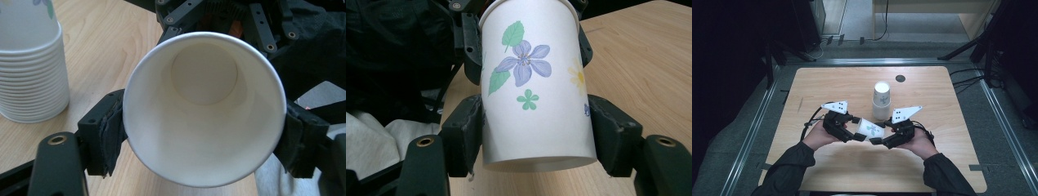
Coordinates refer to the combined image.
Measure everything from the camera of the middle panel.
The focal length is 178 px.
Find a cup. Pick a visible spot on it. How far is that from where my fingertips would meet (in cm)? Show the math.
Where the fingertips would meet: pixel (532, 108), depth ≈ 11.2 cm
Cup: pixel (535, 86), depth ≈ 7.5 cm
Forward = object depth − fingertip depth = 7.5 − 11.2 = -3.7 cm
Right of the fingertips ≈ -0.2 cm
Down from the fingertips ≈ -1.1 cm
Straight-line distance = √(forward² + right² + down²) = √((-3.7)² + (-0.2)² + (-1.1)²) = 3.9 cm
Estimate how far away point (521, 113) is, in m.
0.072
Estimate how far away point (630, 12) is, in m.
0.466
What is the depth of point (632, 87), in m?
0.278
